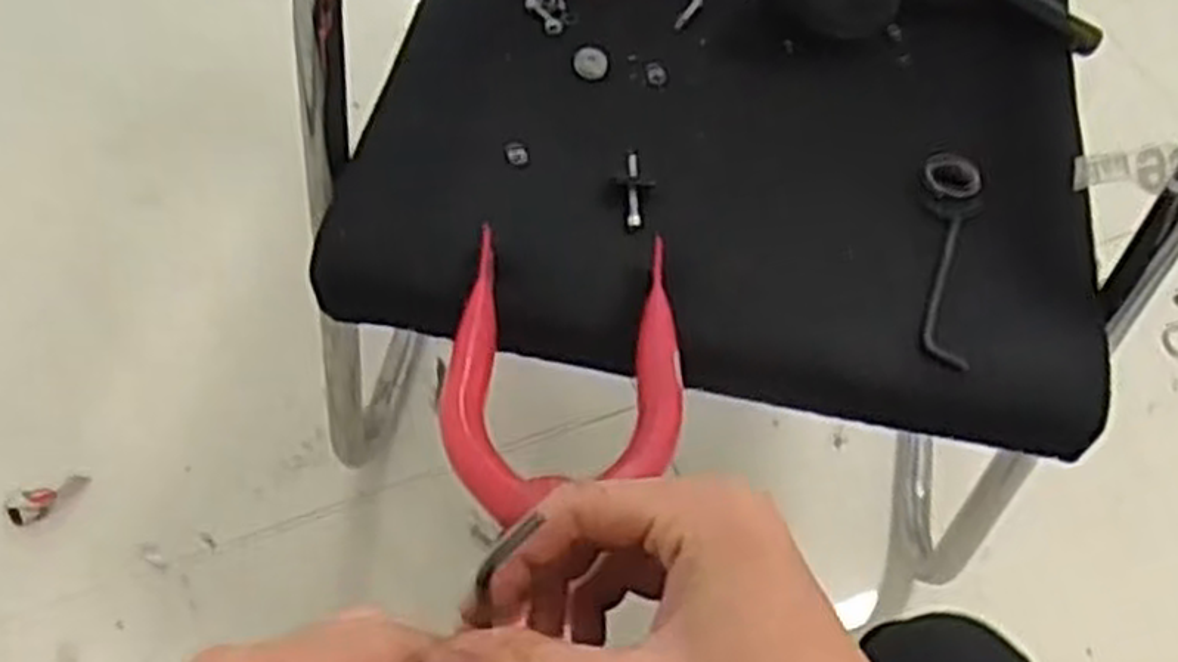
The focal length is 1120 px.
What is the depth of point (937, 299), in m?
0.665
